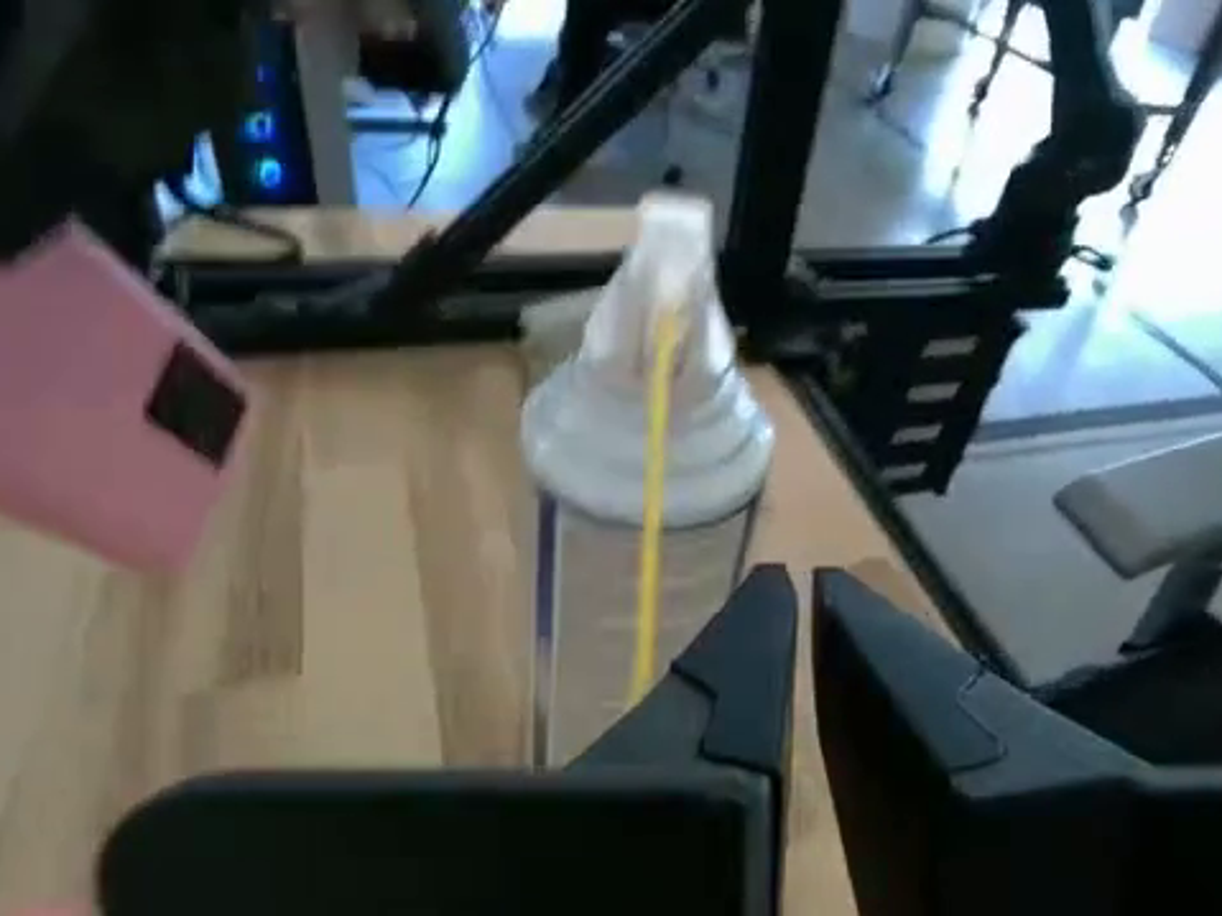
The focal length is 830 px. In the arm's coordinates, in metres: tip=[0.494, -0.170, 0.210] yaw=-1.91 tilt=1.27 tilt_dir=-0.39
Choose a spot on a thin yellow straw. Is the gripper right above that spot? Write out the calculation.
Thin yellow straw: at (651, 486)
Spot straight below the gripper: below the picture
Error right in the picture ≈ -0.023 m
Error up in the picture ≈ 0.068 m
Picture right, in the arm's axes = (cos(yaw), sin(yaw)) = (cos(-1.91), sin(-1.91)) = (-0.333, -0.943)
Picture up, in the arm's axes = (-sin(yaw), cos(yaw)) = (0.943, -0.333)
Move = error right × picture right + error up × picture up = -0.023 × (-0.333, -0.943) + 0.068 × (0.943, -0.333) = (0.072, -0.001) m
Target = tip + move = (0.494, -0.170) + (0.072, -0.001) = (0.566, -0.171) m
Length of the move = √(0.072² + (-0.001)²) = 0.072 m
Lined up (within 0.02 m)? 0.072 ≥ 0.02, so no
